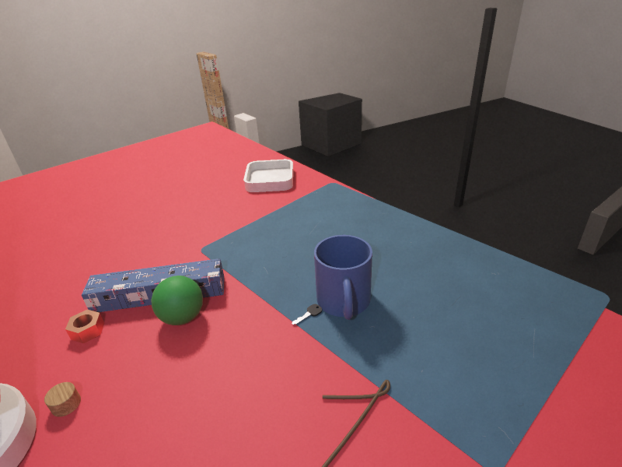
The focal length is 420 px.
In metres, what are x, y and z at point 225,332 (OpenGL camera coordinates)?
(-0.115, -0.133, -0.556)

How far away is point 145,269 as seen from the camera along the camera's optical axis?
61.9 cm

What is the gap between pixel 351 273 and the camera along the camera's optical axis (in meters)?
0.525

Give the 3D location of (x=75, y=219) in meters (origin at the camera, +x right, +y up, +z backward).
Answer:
(-0.469, 0.027, -0.825)

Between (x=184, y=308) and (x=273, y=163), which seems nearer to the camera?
(x=184, y=308)

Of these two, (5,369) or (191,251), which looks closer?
(5,369)

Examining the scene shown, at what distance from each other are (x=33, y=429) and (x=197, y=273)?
257 millimetres

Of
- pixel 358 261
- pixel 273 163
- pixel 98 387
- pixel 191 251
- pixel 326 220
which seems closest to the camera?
pixel 98 387

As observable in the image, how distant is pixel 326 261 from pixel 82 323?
13.71 inches

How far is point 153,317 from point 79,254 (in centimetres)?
24.4

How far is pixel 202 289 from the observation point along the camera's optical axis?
0.606 m

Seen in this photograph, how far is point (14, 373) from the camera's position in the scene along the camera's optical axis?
51.7cm

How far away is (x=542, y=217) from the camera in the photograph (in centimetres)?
240.1

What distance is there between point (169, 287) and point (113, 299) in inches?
4.49

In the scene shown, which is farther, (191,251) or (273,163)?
(273,163)

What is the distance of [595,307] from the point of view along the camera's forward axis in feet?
1.831

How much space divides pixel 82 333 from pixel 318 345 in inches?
12.22

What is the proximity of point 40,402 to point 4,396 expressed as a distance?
1.63 inches

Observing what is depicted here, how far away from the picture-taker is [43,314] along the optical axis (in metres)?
0.603

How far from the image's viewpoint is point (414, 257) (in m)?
0.668

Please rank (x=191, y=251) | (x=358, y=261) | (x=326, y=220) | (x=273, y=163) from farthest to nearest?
(x=273, y=163)
(x=326, y=220)
(x=191, y=251)
(x=358, y=261)

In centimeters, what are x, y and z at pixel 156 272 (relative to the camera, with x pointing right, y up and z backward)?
(-22.7, -5.7, -61.2)

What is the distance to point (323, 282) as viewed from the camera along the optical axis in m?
0.549
